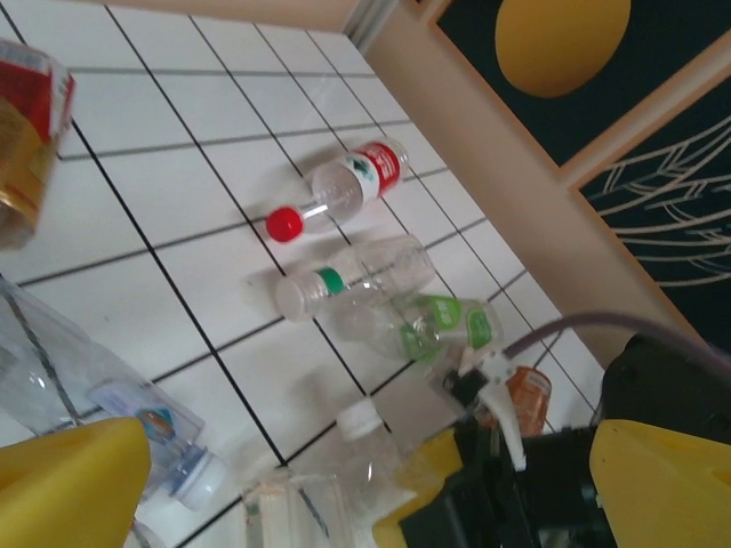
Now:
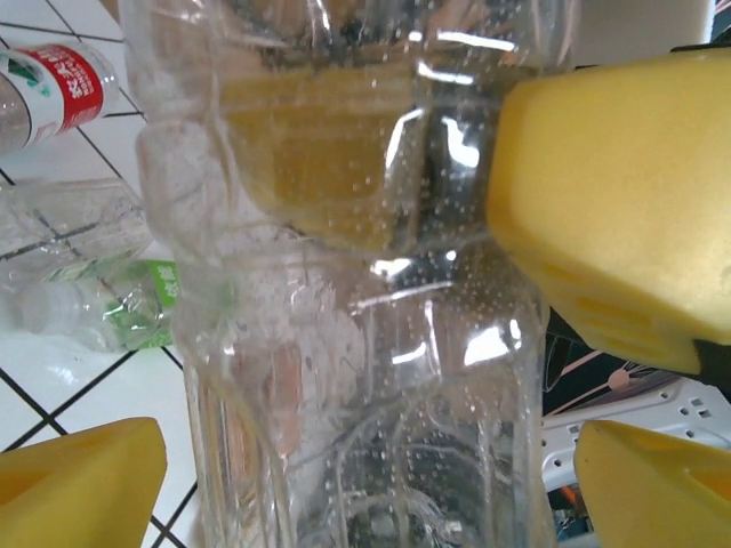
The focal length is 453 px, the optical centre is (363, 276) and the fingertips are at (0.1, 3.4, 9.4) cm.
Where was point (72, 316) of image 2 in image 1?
[384, 330]
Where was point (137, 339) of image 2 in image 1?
[420, 352]
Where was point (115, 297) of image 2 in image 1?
[405, 322]
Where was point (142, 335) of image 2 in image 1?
[423, 349]
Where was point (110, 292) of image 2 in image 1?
[402, 318]
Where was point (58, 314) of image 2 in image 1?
[378, 328]
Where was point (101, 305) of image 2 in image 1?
[399, 326]
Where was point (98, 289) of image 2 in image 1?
[396, 315]
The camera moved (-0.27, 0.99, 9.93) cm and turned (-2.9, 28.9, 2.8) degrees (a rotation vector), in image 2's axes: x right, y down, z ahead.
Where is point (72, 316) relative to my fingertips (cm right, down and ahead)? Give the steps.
In image 1: (384, 330)
Lens distortion: small
Corrected for the turn = (384, 330) rotated by (2.9, -28.9, -2.8) degrees = (143, 316)
Disparity in x = 143 − 72 = 71 px
Pixels from centre = 143 − 363 = -220 px
Depth = (focal length × move right − pixels from centre × move ahead) / disparity = (453 × (-0.27) − (-220) × 9.93) / 71 = (-122.31 − (-2184.6)) / 71 = 2062.29 / 71 = 29.0 cm
Right of the camera ≈ -18.8 cm
Down from the camera ≈ 2.6 cm
Offset = (right, down, depth) − fingertips = (-18.8, 2.6, 29.0) − (0.1, 3.4, 9.4) = (-18.9, -0.8, 19.6) cm
Is that point where the fingertips would close? no
